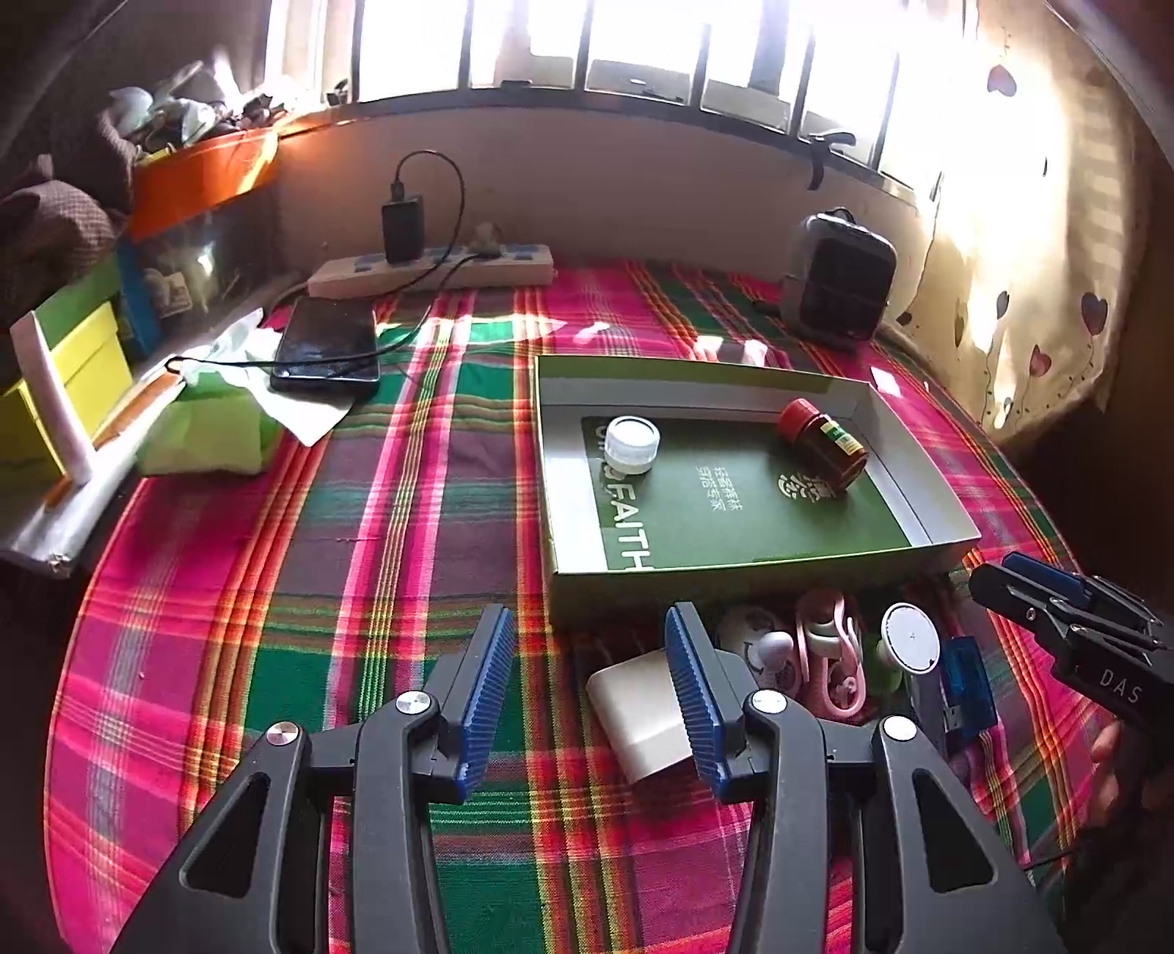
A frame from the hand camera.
width across the white cap at pixel (633, 439) (cm): 2.7
distance from camera to the box at pixel (727, 518) (cm): 22.0
